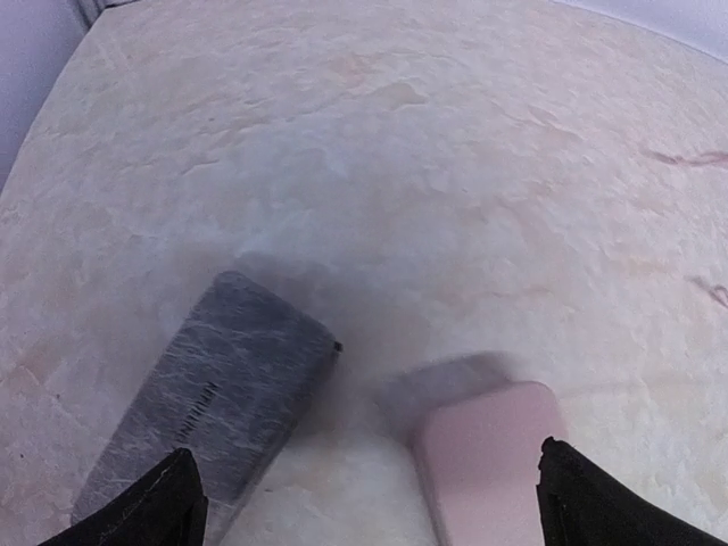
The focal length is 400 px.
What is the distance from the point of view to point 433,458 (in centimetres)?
15.6

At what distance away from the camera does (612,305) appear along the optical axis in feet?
0.711

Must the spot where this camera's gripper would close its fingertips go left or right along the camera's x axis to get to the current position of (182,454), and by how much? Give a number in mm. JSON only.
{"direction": "left", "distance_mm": 48}

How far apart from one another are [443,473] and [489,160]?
0.636 feet

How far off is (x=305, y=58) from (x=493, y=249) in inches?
8.13

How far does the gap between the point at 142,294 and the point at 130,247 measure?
0.034 m

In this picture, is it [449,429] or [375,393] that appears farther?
[375,393]

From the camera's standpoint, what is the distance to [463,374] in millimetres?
200

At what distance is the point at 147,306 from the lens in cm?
20.8

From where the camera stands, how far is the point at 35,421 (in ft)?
0.581

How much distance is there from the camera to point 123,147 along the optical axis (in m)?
0.251

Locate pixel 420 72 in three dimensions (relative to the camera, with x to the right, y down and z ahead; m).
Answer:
(0.043, -0.155, 0.282)

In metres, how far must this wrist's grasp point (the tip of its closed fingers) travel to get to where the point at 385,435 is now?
0.099

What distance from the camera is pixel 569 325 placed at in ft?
0.694

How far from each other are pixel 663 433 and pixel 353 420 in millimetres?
192

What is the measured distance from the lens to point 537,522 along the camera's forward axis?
0.146 meters

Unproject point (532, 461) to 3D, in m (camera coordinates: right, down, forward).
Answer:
(0.075, 0.083, 0.155)

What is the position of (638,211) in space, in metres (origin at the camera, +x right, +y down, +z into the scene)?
(0.200, -0.046, 0.244)

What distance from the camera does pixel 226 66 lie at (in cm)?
28.2

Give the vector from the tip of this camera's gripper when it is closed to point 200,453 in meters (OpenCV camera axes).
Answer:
(-0.071, 0.025, 0.055)

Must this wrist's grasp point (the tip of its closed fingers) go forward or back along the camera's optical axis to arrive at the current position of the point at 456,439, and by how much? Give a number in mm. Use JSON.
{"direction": "forward", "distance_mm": 65}

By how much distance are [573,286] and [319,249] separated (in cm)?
15.3

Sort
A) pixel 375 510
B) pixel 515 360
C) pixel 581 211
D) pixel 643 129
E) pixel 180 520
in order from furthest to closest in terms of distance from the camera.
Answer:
pixel 643 129
pixel 581 211
pixel 515 360
pixel 375 510
pixel 180 520

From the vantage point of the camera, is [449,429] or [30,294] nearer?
[449,429]

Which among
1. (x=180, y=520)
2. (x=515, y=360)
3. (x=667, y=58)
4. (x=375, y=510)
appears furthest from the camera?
(x=667, y=58)

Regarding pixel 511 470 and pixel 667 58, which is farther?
pixel 667 58

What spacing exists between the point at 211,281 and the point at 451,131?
0.183 m
